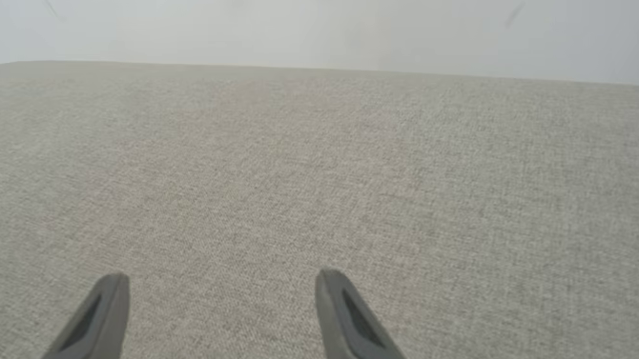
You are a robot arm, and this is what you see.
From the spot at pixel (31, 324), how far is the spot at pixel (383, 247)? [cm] 12.2
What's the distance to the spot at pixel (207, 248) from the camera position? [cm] 16.7
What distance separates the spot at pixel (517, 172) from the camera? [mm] 199
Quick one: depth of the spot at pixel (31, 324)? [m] 0.139
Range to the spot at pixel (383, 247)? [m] 0.163
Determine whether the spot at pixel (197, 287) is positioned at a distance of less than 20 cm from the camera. yes
